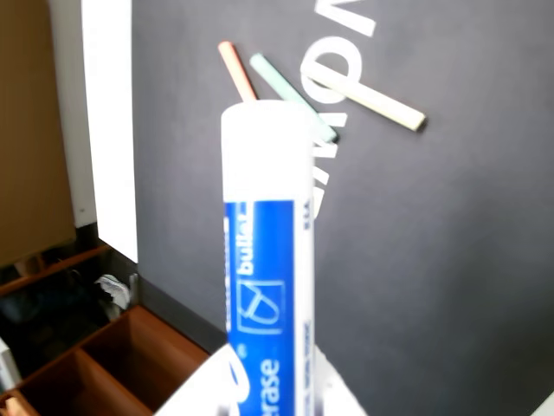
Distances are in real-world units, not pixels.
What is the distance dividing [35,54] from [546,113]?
503 mm

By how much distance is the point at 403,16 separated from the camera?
166 millimetres

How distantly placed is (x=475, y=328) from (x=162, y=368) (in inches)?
76.64

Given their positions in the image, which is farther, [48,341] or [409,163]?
[48,341]

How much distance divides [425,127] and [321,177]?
0.07m

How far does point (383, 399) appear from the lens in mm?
254

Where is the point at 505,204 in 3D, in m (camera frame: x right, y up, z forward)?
(0.129, 0.004, 0.168)

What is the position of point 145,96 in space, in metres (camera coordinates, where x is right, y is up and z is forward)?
(-0.123, 0.110, 0.288)

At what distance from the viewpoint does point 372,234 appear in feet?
0.70

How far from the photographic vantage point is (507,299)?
0.18 meters

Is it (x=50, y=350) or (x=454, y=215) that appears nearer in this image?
(x=454, y=215)

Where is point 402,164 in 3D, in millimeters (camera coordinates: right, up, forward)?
(80, 30, 189)

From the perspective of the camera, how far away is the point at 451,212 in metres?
0.18

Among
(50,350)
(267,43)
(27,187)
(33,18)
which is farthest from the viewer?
(50,350)

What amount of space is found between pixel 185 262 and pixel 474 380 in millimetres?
279

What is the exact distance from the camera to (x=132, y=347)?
187.7cm

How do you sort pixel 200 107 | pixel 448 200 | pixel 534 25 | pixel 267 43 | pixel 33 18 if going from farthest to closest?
pixel 33 18 → pixel 200 107 → pixel 267 43 → pixel 448 200 → pixel 534 25

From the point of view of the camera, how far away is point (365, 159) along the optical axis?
0.656 feet

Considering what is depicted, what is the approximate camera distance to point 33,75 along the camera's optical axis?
1.221 ft

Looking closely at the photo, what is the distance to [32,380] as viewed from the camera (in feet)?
4.58

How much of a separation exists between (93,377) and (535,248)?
1.92m

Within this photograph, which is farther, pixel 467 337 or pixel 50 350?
pixel 50 350

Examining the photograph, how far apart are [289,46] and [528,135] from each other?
5.87 inches
